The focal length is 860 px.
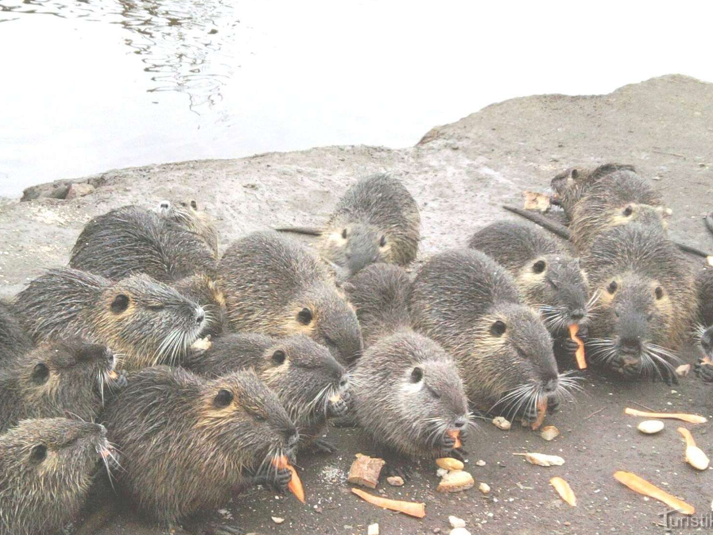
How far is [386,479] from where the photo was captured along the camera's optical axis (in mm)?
3455

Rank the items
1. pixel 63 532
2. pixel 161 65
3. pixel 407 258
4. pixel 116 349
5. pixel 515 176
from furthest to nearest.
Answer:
pixel 161 65 > pixel 515 176 > pixel 407 258 > pixel 116 349 > pixel 63 532

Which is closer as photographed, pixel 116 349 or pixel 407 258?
pixel 116 349

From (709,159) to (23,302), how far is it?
5384mm

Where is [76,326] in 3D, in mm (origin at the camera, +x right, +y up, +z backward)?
(-1182, -249, -3661)

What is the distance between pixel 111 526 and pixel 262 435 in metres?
0.62

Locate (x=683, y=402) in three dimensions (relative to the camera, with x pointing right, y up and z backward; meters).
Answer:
(1.56, -0.64, -4.13)

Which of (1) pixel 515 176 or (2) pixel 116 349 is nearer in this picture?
(2) pixel 116 349

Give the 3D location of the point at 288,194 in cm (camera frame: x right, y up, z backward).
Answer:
(-49, 53, -625)

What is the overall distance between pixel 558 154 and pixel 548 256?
2757mm

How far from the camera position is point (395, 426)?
138 inches

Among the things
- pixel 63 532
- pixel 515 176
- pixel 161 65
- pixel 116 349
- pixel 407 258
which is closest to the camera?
pixel 63 532

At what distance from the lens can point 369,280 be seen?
446 centimetres

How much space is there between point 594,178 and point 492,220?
75 centimetres

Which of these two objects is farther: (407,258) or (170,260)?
(407,258)

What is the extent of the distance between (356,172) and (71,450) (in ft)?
13.7

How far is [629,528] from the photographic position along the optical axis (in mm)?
3207

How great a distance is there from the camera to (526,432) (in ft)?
12.8

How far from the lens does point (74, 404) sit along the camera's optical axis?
320 cm

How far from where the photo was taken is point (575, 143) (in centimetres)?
727

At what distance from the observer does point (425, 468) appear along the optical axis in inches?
141

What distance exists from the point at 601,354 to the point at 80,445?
253cm

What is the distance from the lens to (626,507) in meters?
3.32
